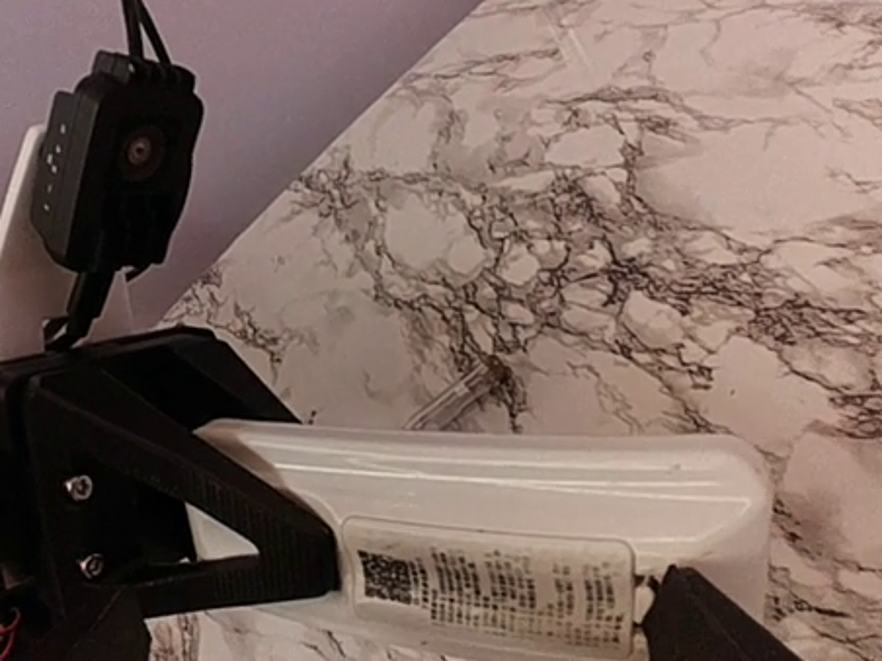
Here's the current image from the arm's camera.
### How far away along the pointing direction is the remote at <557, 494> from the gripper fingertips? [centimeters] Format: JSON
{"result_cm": 1.8}

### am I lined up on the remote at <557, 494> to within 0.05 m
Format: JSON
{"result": true}

